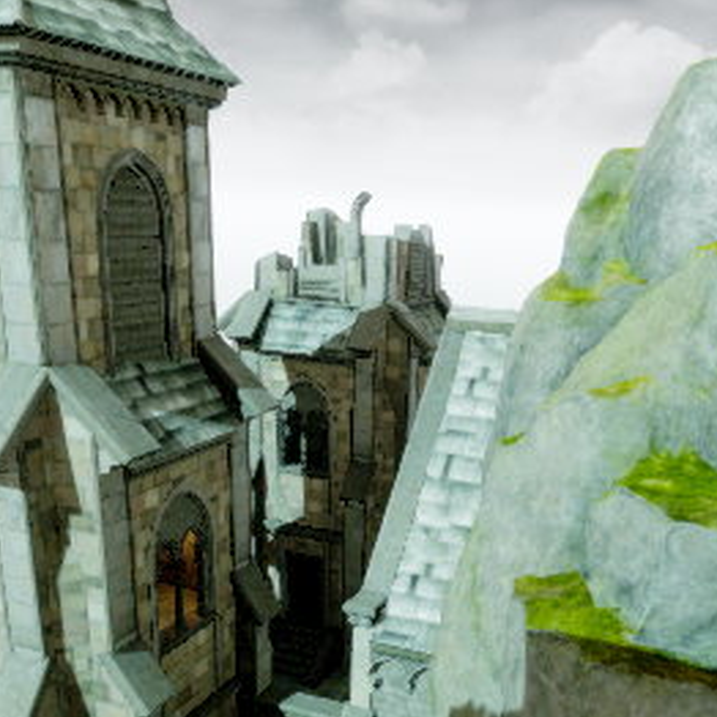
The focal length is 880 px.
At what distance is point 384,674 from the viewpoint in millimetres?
18299

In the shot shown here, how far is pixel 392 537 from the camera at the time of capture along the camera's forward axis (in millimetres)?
19459

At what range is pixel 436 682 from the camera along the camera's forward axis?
9.68m

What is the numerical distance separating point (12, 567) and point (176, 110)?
29.3 ft

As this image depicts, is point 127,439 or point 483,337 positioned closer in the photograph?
point 127,439

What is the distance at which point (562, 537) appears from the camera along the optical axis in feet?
26.7

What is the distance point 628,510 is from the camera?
23.5ft

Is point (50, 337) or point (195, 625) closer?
point (50, 337)

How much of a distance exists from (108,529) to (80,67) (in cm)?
735

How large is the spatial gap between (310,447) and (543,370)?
81.7 ft

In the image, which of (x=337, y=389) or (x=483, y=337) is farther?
(x=337, y=389)

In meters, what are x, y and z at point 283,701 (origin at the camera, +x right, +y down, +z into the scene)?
(-1.76, 7.96, 19.30)

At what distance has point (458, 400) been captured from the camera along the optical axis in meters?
21.1

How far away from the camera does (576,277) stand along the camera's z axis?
1167 cm

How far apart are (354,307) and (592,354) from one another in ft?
62.5

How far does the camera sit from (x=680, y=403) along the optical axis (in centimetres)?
793

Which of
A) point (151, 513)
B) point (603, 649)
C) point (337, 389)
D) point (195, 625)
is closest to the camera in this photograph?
point (603, 649)

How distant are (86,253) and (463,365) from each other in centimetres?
935

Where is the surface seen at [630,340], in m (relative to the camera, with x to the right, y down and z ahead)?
(2.78, -0.13, 8.93)

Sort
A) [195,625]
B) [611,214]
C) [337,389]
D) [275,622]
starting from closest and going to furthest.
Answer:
[611,214] → [195,625] → [337,389] → [275,622]

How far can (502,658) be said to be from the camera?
28.3ft

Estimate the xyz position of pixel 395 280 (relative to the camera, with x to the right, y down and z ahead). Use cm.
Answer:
(126, -221, 2878)

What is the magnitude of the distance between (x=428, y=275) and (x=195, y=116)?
14.1 meters
